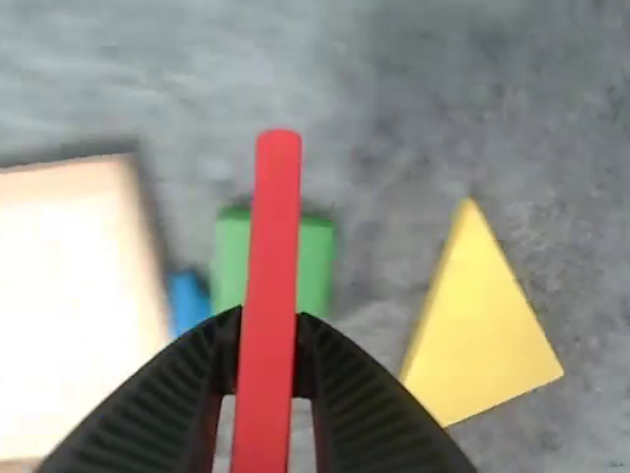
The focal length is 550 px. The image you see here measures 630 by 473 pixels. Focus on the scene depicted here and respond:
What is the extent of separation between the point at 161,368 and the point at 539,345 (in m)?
0.140

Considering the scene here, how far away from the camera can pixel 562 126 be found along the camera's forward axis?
169mm

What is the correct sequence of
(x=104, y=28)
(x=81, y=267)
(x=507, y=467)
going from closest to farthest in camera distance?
(x=104, y=28) < (x=81, y=267) < (x=507, y=467)

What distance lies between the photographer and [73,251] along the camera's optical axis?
181 mm

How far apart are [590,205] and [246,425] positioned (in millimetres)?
134

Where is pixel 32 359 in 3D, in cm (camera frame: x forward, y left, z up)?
(19.6, 10.2, -4.5)

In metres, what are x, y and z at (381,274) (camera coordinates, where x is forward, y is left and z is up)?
(0.187, -0.022, -0.013)

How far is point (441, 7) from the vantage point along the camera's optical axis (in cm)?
15.6

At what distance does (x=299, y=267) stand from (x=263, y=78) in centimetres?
5.9

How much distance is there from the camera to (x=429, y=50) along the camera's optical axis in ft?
0.526

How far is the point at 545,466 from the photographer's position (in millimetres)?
216

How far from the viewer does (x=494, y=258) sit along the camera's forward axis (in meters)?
0.183

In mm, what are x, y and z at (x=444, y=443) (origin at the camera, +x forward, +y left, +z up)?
(90, -21, -33)

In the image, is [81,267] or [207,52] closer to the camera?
[207,52]

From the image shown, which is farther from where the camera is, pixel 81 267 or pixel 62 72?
pixel 81 267

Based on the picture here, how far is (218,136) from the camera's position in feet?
0.553

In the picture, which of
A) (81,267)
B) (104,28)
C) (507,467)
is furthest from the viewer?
(507,467)

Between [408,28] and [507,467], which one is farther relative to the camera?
[507,467]

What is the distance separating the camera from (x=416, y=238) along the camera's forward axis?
0.597 feet

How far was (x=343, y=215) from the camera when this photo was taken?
7.04 inches

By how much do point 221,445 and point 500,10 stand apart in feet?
0.579

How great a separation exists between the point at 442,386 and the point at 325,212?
0.246ft
